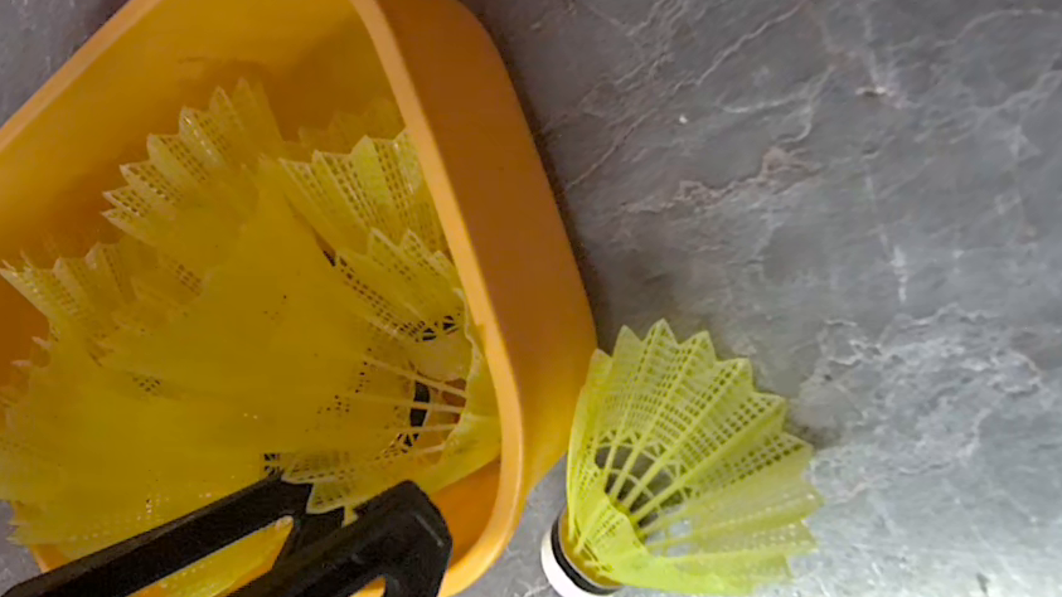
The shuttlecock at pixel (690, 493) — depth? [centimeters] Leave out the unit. 21.3
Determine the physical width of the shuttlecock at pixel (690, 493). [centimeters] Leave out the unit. 6.6
